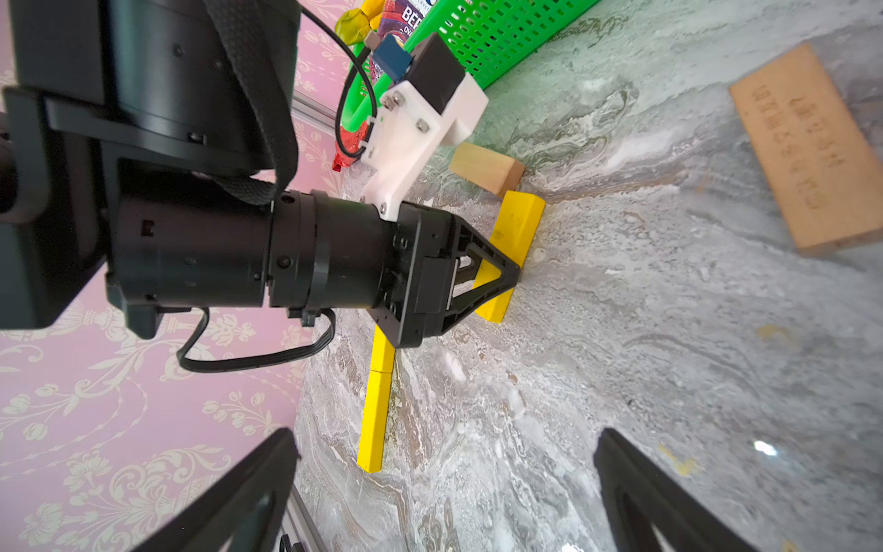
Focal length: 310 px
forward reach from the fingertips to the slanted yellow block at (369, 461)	6 inches.
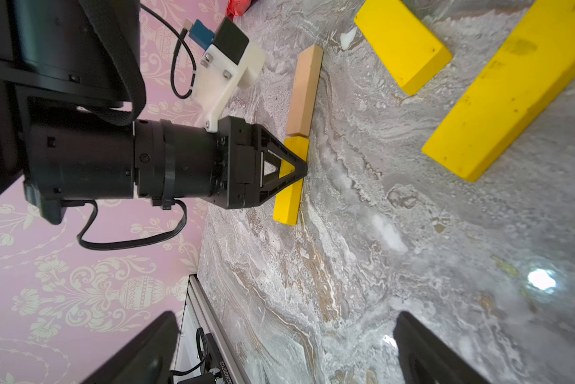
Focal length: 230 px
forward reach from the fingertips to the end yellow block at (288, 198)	6 inches.
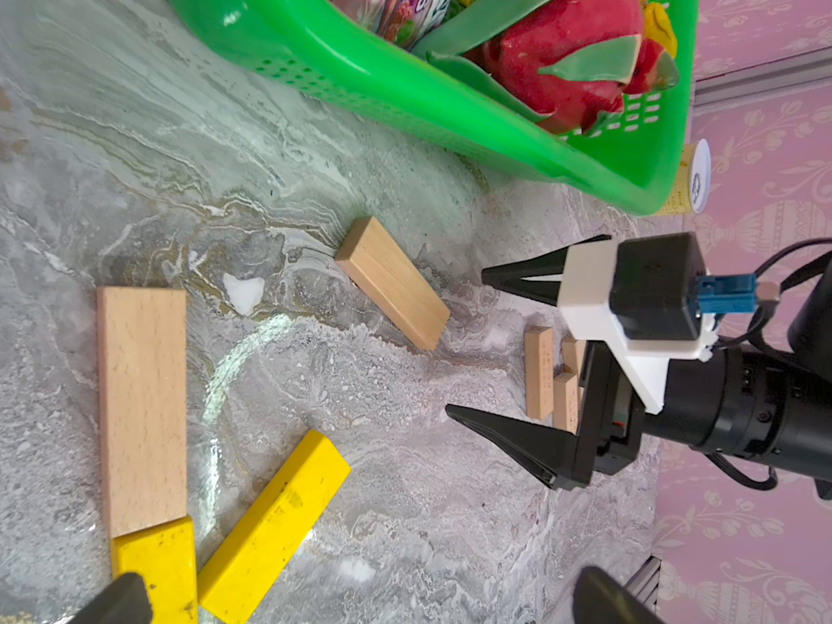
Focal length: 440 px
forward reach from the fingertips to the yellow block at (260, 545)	3 inches.
